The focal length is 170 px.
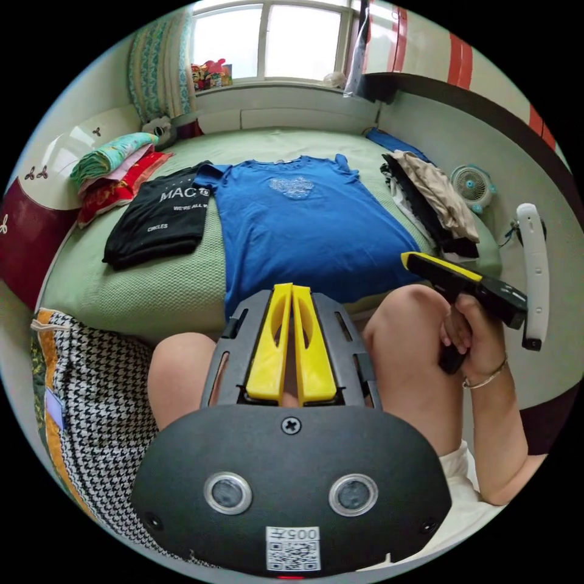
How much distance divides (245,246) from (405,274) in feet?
1.34

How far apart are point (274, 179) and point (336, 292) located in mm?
461

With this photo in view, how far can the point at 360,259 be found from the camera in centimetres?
37.8

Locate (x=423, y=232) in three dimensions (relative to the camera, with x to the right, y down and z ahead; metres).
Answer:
(0.409, -0.203, 0.429)

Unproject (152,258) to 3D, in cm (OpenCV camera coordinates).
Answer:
(-36.9, -9.9, 34.8)

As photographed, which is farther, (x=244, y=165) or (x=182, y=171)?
(x=244, y=165)

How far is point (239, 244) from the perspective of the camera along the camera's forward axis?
14.54 inches

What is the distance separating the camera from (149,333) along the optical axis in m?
0.36

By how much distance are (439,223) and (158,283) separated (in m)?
0.79

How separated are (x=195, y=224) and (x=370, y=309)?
535mm

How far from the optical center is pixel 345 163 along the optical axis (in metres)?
0.58

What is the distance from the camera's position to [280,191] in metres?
0.48

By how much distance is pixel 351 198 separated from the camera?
48.3 cm

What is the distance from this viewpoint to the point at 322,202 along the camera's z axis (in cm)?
46.5

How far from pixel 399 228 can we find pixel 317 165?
0.46 m

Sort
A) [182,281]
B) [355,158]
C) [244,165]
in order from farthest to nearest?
1. [355,158]
2. [244,165]
3. [182,281]

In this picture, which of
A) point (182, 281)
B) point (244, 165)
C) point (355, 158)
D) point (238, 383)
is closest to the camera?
point (238, 383)

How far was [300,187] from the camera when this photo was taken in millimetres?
502

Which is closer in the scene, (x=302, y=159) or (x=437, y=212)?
(x=437, y=212)

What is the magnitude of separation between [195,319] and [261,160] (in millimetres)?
717

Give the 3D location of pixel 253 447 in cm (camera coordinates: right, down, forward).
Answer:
(-1.3, 4.8, 4.1)

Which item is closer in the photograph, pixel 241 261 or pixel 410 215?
pixel 241 261

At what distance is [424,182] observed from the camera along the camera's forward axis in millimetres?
376
